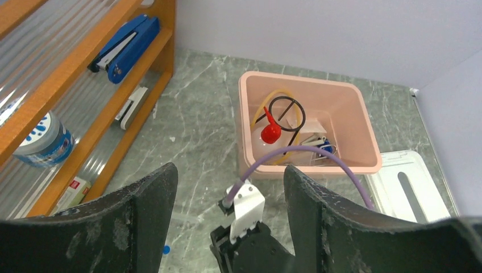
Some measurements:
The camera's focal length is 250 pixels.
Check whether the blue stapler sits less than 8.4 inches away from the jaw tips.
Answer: Nope.
